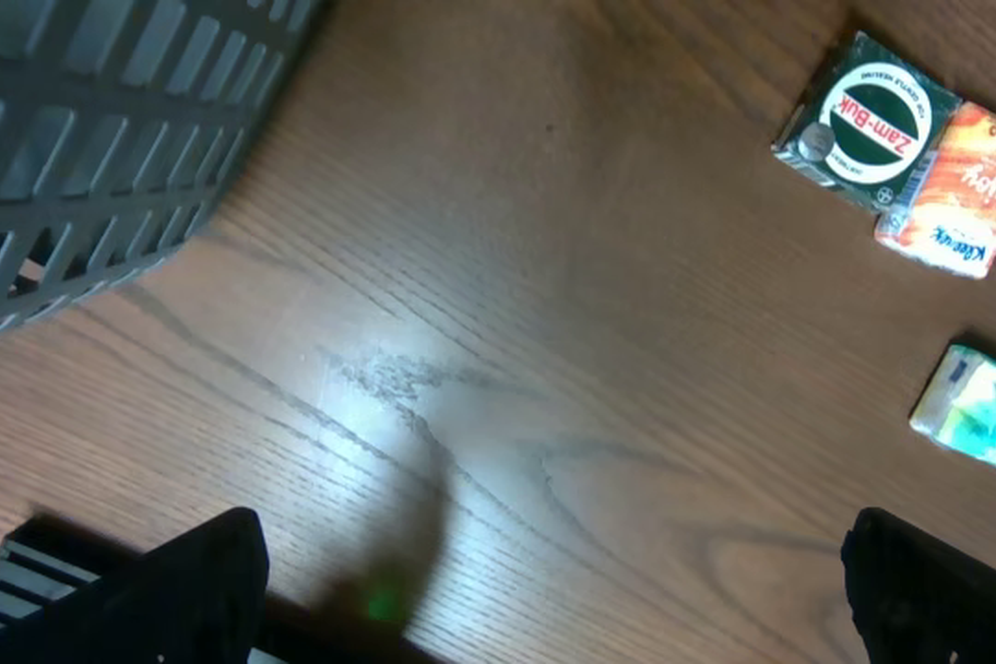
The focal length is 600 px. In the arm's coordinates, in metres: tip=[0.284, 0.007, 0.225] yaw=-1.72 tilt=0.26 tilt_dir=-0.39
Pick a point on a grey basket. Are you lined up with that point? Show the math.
Grey basket: at (117, 91)
Spot straight below the gripper: (522, 307)
Gap right in the picture ≈ -0.115 m
Gap up in the picture ≈ 0.085 m
Picture right, in the arm's axes = (cos(yaw), sin(yaw)) = (cos(-1.72), sin(-1.72)) = (-0.149, -0.989)
Picture up, in the arm's axes = (-sin(yaw), cos(yaw)) = (0.989, -0.149)
Move = gap right × picture right + gap up × picture up = -0.115 × (-0.149, -0.989) + 0.085 × (0.989, -0.149) = (0.101, 0.101) m
New position = tip + move = (0.284, 0.007) + (0.101, 0.101) = (0.385, 0.108) m
Distance to move = √(0.101² + 0.101²) = 0.143 m
Lined up (within 0.02 m)? 0.143 ≥ 0.02, so no
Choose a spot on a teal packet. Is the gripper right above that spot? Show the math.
Teal packet: at (995, 414)
Spot straight below the gripper: (522, 307)
Gap right in the picture ≈ 0.253 m
Gap up in the picture ≈ -0.052 m
Picture right, in the arm's axes = (cos(yaw), sin(yaw)) = (cos(-1.72), sin(-1.72)) = (-0.149, -0.989)
Picture up, in the arm's axes = (-sin(yaw), cos(yaw)) = (0.989, -0.149)
Move = gap right × picture right + gap up × picture up = 0.253 × (-0.149, -0.989) + (-0.052) × (0.989, -0.149) = (-0.089, -0.242) m
New position = tip + move = (0.284, 0.007) + (-0.089, -0.242) = (0.195, -0.235) m
Distance to move = √((-0.089)² + (-0.242)²) = 0.258 m
Lined up (within 0.02 m)? 0.258 ≥ 0.02, so no
